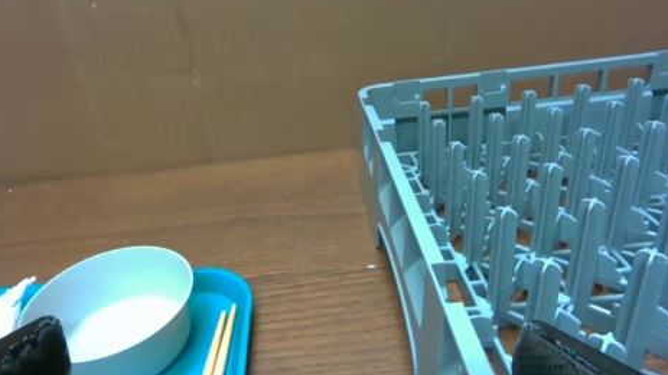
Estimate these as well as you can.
The image puts the surface at (x=74, y=231) at a depth of 50.0 centimetres.
Looking at the surface at (x=383, y=31) and the surface at (x=107, y=348), what sits nearer the lens is the surface at (x=107, y=348).
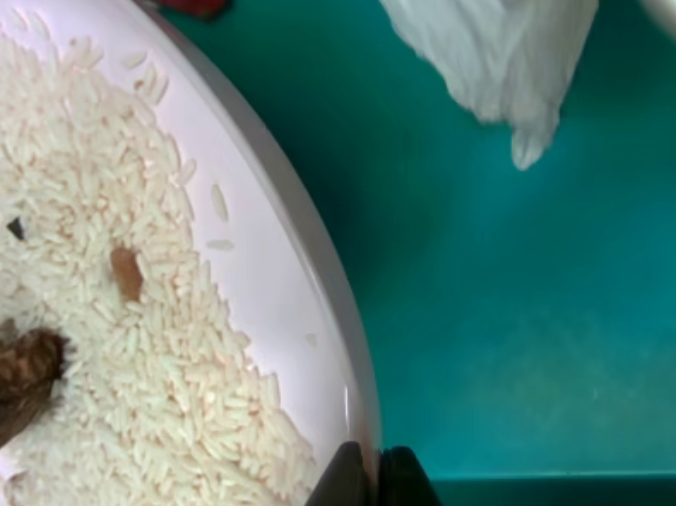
The image puts the surface at (x=509, y=272) at a depth of 16.1 centimetres.
Looking at the surface at (x=502, y=33) and the surface at (x=673, y=455), what sits nearer the lens is the surface at (x=502, y=33).
